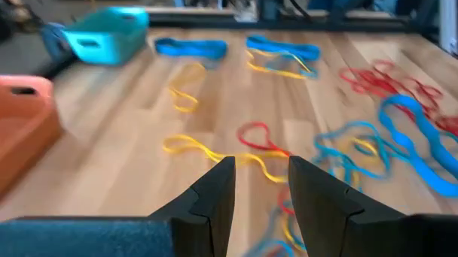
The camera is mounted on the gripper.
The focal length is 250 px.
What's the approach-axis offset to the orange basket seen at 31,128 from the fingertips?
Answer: 0.131 m in the pointing direction.
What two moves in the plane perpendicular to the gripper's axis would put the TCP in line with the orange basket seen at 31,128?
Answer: The gripper should go 0.224 m left and 0.030 m down.
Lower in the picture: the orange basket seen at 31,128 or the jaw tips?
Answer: The jaw tips are lower in the picture.
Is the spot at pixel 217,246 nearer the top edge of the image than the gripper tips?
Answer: No.
